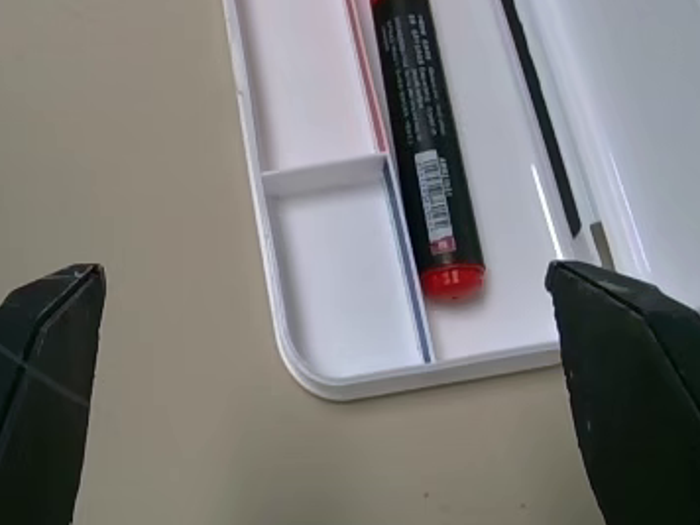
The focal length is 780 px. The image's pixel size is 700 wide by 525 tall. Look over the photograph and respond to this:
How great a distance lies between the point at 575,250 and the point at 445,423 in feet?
0.194

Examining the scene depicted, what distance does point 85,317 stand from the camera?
0.107 m

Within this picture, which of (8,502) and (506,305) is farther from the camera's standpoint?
(506,305)

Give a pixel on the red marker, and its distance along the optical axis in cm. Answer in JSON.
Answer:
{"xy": [423, 101], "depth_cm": 22.3}

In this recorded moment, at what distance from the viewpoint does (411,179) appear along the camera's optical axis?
0.217 m

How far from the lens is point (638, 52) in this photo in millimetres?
211

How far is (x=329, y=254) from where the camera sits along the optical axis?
0.720 feet

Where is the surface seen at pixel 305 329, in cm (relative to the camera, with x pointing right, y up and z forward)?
(-1.2, -1.8, 21.3)

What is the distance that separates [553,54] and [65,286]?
0.174 metres

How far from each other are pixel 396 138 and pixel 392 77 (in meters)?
0.019

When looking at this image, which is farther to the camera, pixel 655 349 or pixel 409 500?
pixel 409 500

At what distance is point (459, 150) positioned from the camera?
22.2cm

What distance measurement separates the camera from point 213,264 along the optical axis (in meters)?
0.222

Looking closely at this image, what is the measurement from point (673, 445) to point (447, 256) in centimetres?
12.1

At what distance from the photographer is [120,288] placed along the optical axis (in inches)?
8.60

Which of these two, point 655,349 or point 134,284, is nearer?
point 655,349

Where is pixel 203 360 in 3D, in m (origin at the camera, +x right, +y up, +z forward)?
(-0.041, -0.027, 0.213)

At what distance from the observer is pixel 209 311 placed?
217 mm
